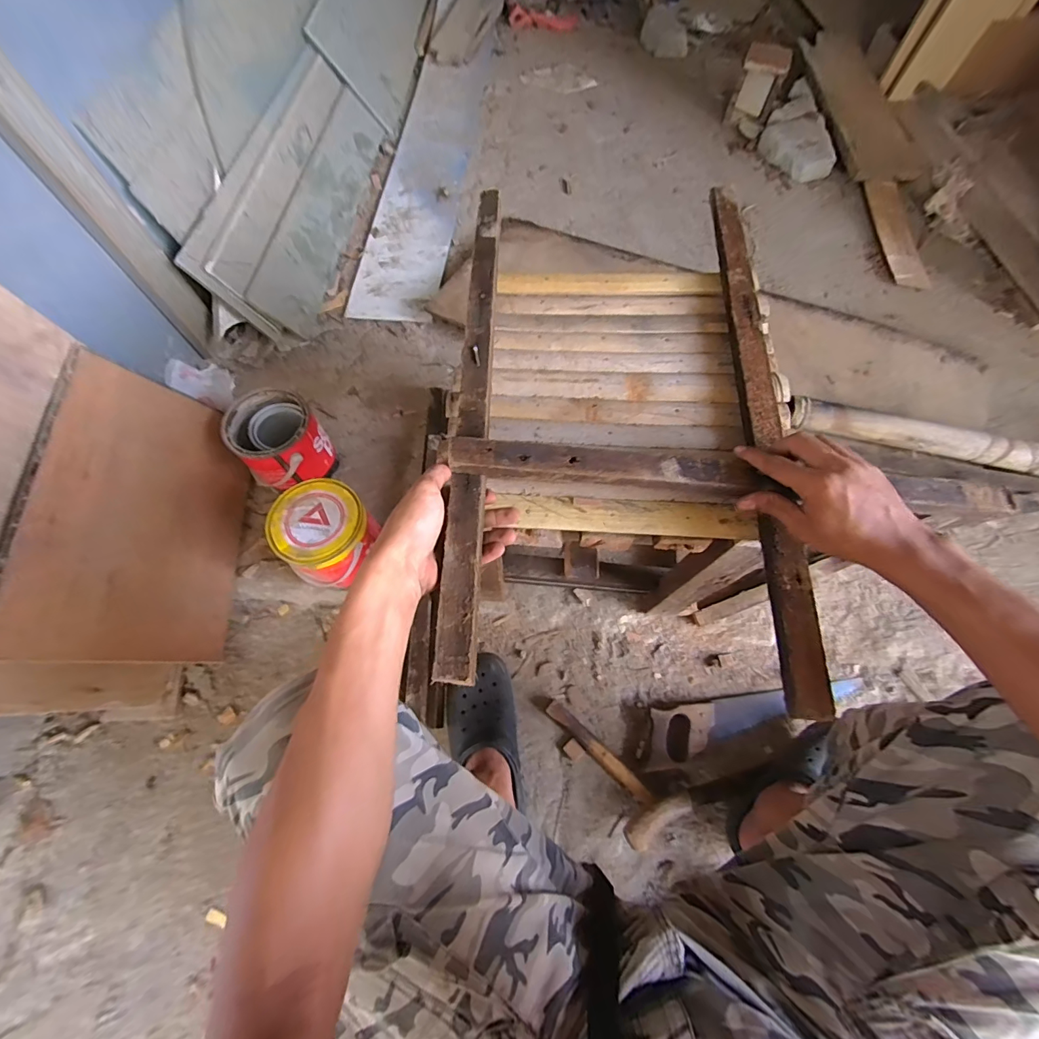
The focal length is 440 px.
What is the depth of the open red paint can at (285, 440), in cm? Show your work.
Endpoints: (251, 394), (325, 478)
Physical size ≈ 22.0 cm
Size in pixels = √((325 - 251)² + (478 - 394)²) = 112 px
Depth = focal length · physical size / size in pixels = 440 · 22.0 / 112 = 86.4 cm
